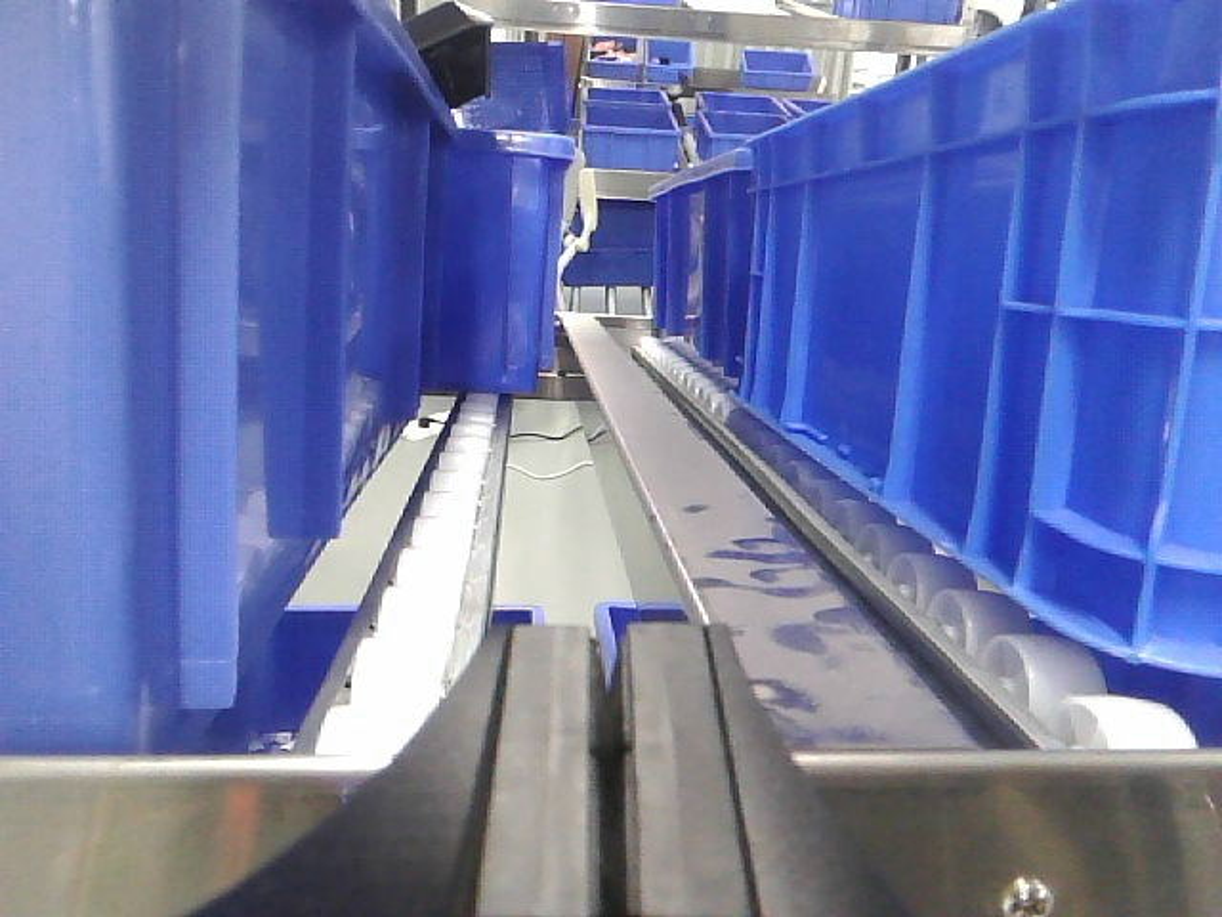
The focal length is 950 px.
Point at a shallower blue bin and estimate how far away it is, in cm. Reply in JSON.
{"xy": [489, 306], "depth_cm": 65.2}
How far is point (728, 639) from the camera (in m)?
0.102
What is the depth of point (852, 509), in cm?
37.7
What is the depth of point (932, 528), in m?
0.316
